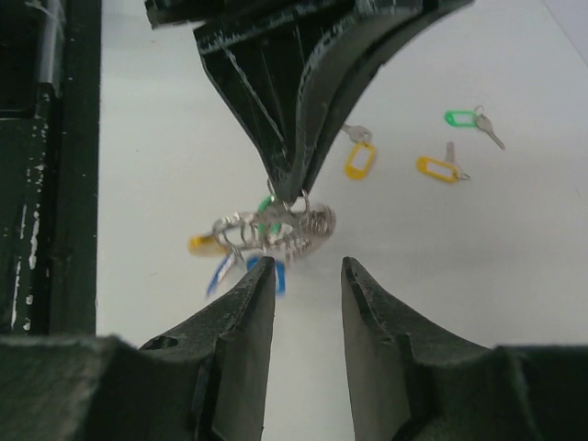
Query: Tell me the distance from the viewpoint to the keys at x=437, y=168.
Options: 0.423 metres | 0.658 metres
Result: 0.423 metres
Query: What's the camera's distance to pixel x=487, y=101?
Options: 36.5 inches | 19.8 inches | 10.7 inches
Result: 19.8 inches
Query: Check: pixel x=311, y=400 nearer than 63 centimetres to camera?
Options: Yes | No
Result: Yes
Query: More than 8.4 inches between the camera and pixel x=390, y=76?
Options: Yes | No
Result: Yes
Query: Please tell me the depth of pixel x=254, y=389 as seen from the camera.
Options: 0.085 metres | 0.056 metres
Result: 0.085 metres
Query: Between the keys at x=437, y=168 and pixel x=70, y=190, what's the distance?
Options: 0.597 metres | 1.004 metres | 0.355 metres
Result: 0.355 metres
